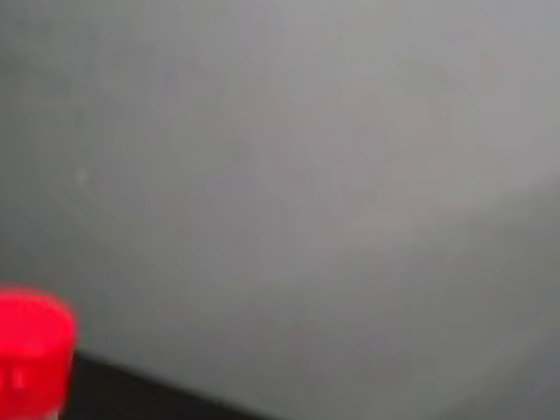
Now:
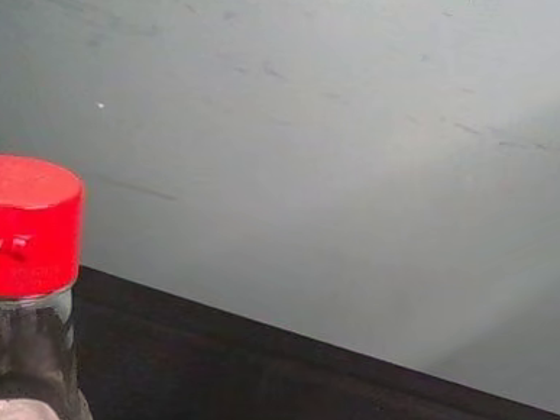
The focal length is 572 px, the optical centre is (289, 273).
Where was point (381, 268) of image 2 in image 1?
[349, 345]
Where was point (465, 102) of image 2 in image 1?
[431, 191]
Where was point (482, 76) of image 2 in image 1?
[447, 168]
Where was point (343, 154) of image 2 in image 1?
[316, 234]
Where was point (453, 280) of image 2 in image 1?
[419, 358]
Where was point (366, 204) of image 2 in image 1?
[337, 283]
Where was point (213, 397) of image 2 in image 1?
out of view
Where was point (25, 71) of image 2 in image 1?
[9, 142]
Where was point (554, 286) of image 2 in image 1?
[516, 367]
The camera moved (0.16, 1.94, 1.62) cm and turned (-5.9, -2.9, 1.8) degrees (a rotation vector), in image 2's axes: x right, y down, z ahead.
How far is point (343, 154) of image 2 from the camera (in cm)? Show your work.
Same point in image 1: (316, 234)
Lens distortion: small
Without the rotation = (316, 234) rotated by (5.9, 2.9, -1.8) degrees = (343, 173)
Parallax in y = 173 - 154 = 19 px
Pixels from centre = 173 - 273 = -100 px
Depth = (focal length × move down - pixels from centre × move ahead) / parallax = (572 × 1.94 - (-100) × 1.62) / 19 = (1109.68 - (-162)) / 19 = 1271.68 / 19 = 66.9 cm
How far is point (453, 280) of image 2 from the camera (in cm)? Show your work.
Same point in image 1: (419, 358)
Lens distortion: small
Without the rotation = (419, 358) rotated by (5.9, 2.9, -1.8) degrees = (450, 295)
Parallax in y = 295 - 280 = 15 px
Pixels from centre = 295 - 273 = 22 px
Depth = (focal length × move down - pixels from centre × move ahead) / parallax = (572 × 1.94 - 22 × 1.62) / 15 = (1109.68 - 35.64) / 15 = 1074.04 / 15 = 71.6 cm
